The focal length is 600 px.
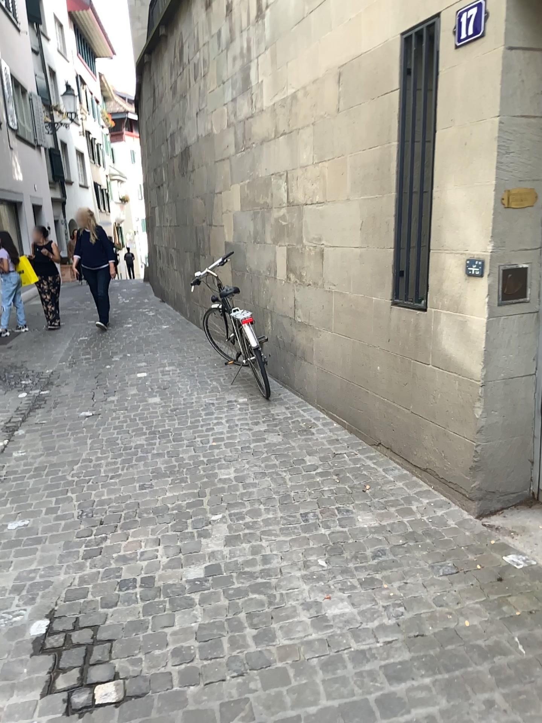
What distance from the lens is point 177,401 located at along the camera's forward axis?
495 centimetres

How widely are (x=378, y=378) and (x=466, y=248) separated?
1.12 m

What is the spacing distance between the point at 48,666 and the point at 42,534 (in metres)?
1.02

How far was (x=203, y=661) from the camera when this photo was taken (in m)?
2.09

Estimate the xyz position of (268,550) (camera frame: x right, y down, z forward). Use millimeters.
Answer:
(-7, 897, 2732)

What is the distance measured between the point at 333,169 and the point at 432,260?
124cm

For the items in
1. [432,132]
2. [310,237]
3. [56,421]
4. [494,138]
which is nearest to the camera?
[494,138]

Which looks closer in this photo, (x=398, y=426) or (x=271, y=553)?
(x=271, y=553)

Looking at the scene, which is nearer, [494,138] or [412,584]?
[412,584]

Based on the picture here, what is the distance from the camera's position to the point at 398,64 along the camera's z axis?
324cm

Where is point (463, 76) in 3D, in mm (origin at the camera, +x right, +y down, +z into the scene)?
(866, -1242, 2689)

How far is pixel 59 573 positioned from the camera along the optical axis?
106 inches

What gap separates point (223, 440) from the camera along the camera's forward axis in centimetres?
407

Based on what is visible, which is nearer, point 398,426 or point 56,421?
point 398,426

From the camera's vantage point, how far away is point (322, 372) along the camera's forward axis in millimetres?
4426

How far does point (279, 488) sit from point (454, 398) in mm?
1066

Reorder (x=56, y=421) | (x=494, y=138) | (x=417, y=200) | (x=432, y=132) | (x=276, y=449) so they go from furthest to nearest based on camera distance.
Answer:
(x=56, y=421)
(x=276, y=449)
(x=417, y=200)
(x=432, y=132)
(x=494, y=138)

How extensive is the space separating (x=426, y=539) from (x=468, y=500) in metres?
0.38

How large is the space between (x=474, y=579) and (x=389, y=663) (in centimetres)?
61

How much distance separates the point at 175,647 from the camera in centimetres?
218

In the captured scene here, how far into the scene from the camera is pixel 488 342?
2787 millimetres

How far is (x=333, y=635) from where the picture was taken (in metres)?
2.16

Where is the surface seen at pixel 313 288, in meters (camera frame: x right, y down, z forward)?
(0.32, -0.48, 4.44)
